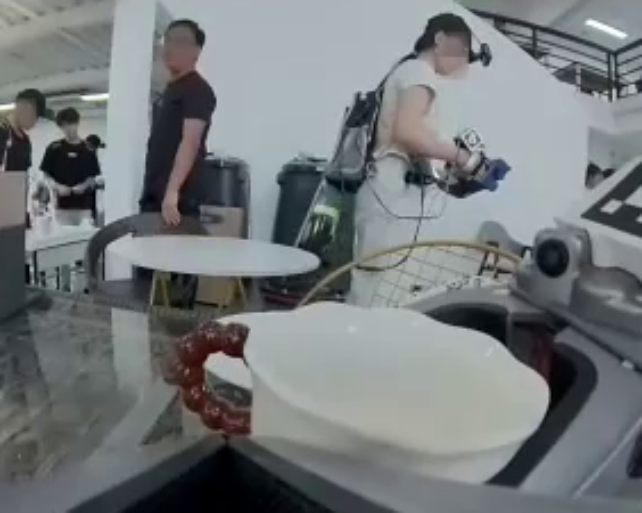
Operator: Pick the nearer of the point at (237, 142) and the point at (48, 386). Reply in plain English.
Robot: Closer: the point at (48, 386)
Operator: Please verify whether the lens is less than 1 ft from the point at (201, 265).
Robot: No.
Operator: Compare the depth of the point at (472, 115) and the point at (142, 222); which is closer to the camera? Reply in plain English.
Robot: It looks like the point at (142, 222) is nearer.
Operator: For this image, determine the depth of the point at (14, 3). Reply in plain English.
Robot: Close to 6.2 ft.
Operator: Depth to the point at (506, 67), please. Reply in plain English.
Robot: 9.4 ft or so.
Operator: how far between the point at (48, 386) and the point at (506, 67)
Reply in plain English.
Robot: Looks like 12.2 ft.
